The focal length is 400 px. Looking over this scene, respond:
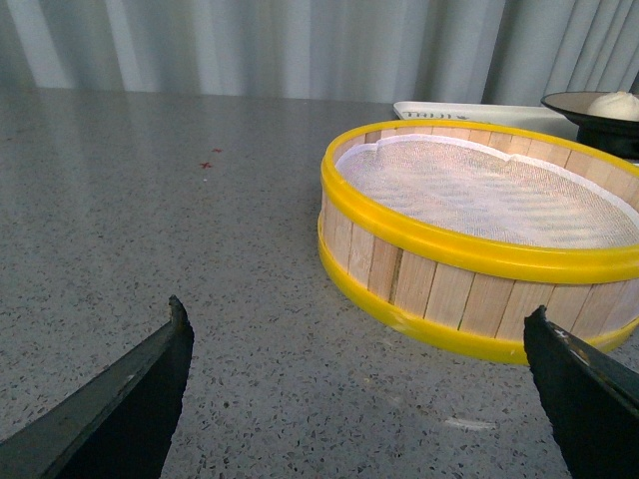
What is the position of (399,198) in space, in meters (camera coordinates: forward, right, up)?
(0.302, 0.061, 0.036)

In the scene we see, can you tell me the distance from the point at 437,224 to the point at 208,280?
0.508ft

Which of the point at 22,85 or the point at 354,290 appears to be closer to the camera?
the point at 354,290

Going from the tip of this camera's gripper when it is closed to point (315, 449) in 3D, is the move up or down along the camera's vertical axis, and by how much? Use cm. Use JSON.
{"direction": "down", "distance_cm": 6.2}

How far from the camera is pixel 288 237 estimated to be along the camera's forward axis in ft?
0.994

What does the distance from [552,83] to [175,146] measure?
2.100ft

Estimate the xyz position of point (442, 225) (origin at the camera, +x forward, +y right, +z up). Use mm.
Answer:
(266, 82, 14)

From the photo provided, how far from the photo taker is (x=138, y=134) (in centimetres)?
50.4

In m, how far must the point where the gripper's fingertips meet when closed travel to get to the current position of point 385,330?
0.127

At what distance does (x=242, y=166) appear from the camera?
16.58 inches

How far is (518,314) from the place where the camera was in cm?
18.9

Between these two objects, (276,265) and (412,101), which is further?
(412,101)

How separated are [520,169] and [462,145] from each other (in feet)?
0.176

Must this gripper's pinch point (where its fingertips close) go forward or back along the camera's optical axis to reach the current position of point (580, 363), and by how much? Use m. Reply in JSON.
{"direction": "back", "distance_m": 0.022}

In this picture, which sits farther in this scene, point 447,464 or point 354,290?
point 354,290

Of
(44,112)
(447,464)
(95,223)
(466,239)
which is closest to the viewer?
(447,464)

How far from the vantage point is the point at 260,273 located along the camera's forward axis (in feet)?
0.859

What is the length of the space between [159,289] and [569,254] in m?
0.221

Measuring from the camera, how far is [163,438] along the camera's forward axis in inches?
3.36

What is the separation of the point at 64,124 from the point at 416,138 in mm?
468

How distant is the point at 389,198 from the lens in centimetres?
30.0

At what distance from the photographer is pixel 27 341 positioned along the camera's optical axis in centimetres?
20.3

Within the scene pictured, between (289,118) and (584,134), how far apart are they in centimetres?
38.6

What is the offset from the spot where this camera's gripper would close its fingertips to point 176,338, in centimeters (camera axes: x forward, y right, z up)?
(-1.4, -4.1, 0.1)

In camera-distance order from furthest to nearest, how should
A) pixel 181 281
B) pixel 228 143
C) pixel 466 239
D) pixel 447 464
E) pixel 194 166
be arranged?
1. pixel 228 143
2. pixel 194 166
3. pixel 181 281
4. pixel 466 239
5. pixel 447 464

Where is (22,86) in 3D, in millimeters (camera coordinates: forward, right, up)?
(709, -533, 286)

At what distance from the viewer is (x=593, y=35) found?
0.641m
